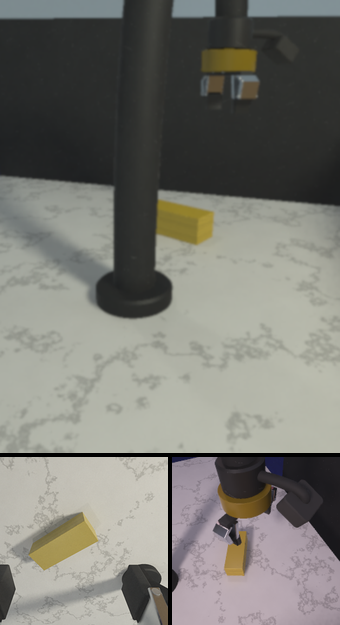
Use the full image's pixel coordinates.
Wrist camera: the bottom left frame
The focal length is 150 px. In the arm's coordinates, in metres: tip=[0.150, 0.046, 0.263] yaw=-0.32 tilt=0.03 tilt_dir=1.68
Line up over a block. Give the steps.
Block: at (63, 542)
Spot straight below the gripper: (68, 500)
Offset right in the image ≈ -0.007 m
Offset up in the image ≈ -0.067 m
Image right, in the arm's axes = (cos(yaw), sin(yaw)) = (cos(-0.32), sin(-0.32)) = (0.949, -0.315)
Image up, in the arm's axes = (-sin(yaw), cos(yaw)) = (0.315, 0.949)
Move = offset right × image right + offset up × image up = -0.007 × (0.949, -0.315) + (-0.067) × (0.315, 0.949) = (-0.028, -0.061) m
New position = tip + move = (0.150, 0.046) + (-0.028, -0.061) = (0.122, -0.015) m
Distance to move = √((-0.028)² + (-0.061)²) = 0.067 m
Lined up before the move (within 0.02 m)? 0.067 ≥ 0.02, so no
